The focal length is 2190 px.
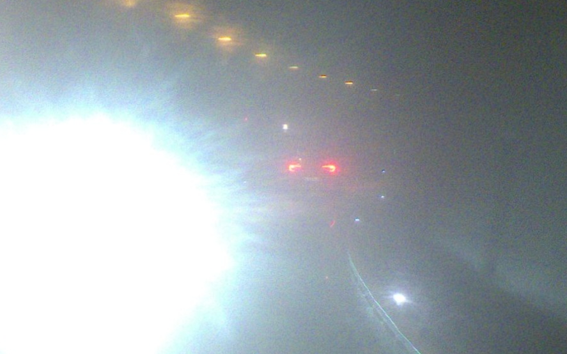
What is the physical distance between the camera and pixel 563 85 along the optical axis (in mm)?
20386

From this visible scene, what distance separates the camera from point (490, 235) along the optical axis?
26.3 meters

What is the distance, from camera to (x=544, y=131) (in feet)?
72.5

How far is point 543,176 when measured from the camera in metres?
21.9

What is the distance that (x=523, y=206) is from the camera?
24233 mm

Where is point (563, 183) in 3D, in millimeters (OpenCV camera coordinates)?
(2580, 56, 20309)

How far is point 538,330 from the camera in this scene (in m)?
18.1

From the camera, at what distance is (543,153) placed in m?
22.0

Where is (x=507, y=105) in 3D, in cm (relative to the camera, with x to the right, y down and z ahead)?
(266, -85, 2615)

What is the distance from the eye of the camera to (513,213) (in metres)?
24.1

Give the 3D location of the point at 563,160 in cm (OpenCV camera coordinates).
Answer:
(261, -15, 2057)

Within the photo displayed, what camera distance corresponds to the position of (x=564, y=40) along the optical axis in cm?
2023
